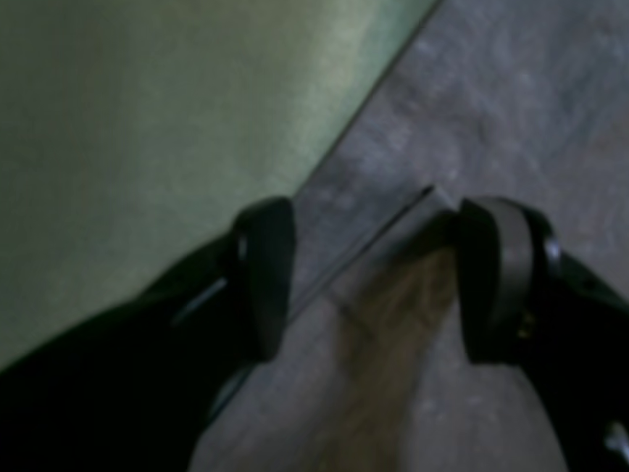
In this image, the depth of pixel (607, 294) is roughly 65 millimeters.
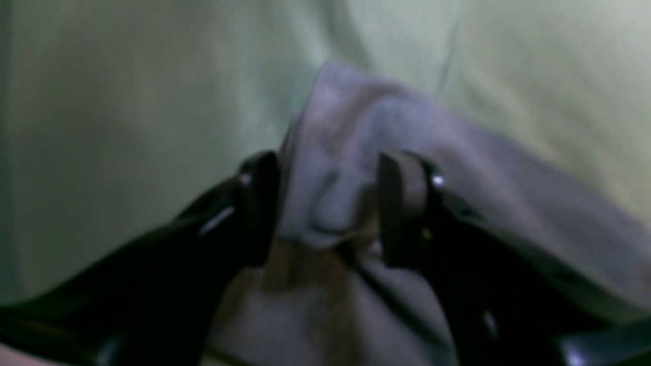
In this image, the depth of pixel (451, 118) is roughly 178 millimeters.
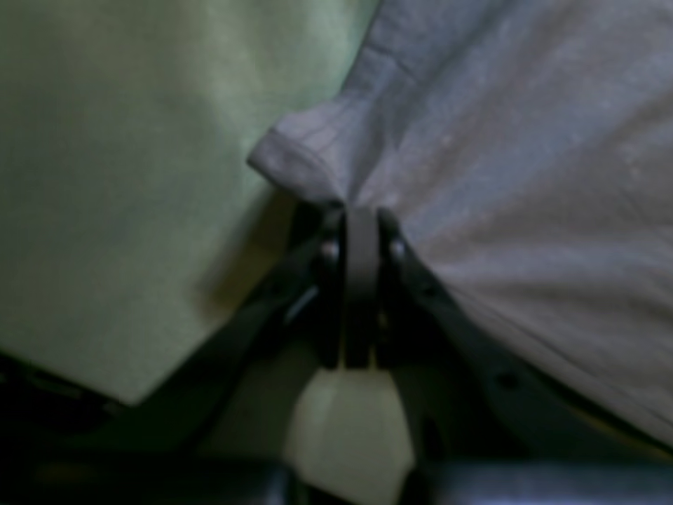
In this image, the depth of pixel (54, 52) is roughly 164 millimeters.
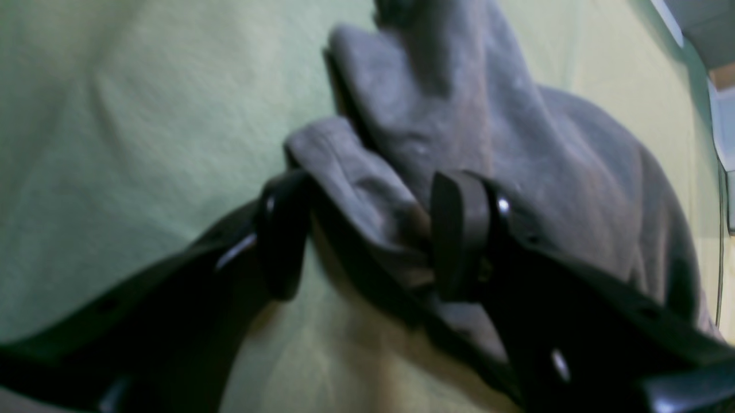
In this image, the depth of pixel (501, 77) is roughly 180 millimeters.
